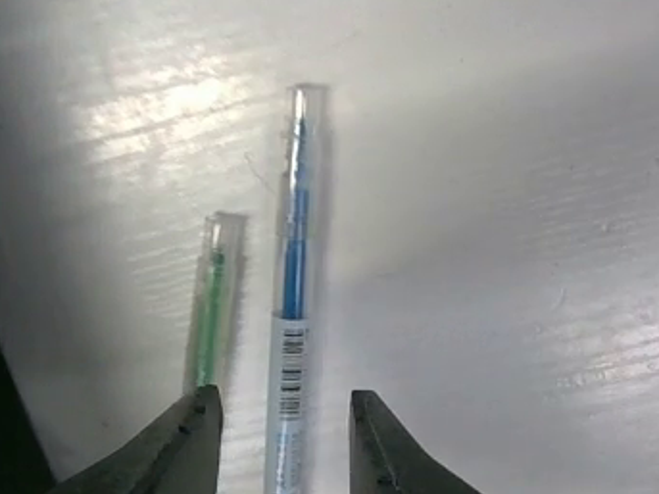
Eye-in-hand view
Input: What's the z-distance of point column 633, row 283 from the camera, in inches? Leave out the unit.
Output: 7.2
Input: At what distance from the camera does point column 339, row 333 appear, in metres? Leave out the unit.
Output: 0.187
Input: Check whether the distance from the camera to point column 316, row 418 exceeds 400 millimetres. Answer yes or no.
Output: no
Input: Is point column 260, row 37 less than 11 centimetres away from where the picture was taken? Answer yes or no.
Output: no
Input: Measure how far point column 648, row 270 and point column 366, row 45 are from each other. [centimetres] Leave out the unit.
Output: 8.5
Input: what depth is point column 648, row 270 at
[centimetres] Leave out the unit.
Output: 18.2
